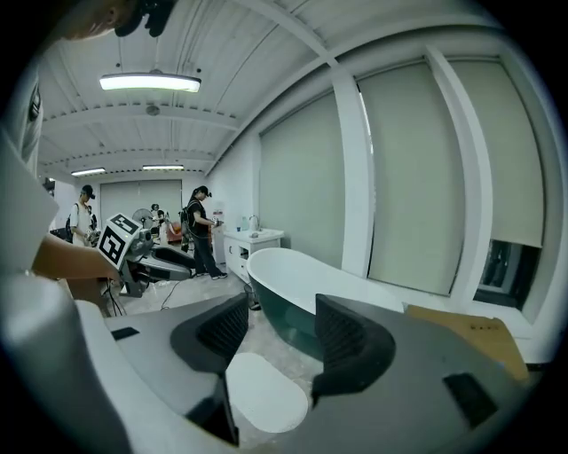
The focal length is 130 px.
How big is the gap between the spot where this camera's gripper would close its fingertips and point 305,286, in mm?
1271

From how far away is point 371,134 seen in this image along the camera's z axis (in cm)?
95.9

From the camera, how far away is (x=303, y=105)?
140.2cm

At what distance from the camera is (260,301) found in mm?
986

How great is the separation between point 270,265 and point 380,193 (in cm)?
124.9

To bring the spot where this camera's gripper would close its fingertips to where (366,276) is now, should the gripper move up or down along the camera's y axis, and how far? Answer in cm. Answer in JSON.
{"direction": "down", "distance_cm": 39.5}

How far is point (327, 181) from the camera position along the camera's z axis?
4.392 ft

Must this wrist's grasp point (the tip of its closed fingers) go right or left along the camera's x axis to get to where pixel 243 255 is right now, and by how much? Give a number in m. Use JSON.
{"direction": "left", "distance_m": 0.510}

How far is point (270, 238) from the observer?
5.317ft

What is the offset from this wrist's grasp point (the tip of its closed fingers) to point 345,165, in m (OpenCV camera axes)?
(0.553, -0.593, 0.941)

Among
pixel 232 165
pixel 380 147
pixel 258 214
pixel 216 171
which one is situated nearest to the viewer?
pixel 380 147

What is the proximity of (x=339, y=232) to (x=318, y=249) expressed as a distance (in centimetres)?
33.1

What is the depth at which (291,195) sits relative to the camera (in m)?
1.731

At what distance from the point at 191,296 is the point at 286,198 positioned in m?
1.890

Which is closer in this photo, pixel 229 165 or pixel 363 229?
pixel 363 229

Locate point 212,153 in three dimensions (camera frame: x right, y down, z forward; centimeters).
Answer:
(-202.0, -210.5, 330.2)

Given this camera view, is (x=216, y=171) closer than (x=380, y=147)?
No

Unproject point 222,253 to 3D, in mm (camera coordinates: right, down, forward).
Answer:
(-1252, 537, 2598)

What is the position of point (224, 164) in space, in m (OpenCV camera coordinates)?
(-1.519, -1.618, 3.106)

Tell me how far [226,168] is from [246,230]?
1.907 m

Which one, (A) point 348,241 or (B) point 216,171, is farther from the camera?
(B) point 216,171

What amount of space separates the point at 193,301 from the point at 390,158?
2610mm

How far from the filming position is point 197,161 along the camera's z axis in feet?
11.101

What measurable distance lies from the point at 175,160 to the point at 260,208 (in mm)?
3153

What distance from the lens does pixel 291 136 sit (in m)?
1.640

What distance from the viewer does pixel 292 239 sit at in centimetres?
178.6

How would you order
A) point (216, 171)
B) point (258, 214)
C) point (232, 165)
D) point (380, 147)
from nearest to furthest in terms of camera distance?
1. point (380, 147)
2. point (258, 214)
3. point (232, 165)
4. point (216, 171)
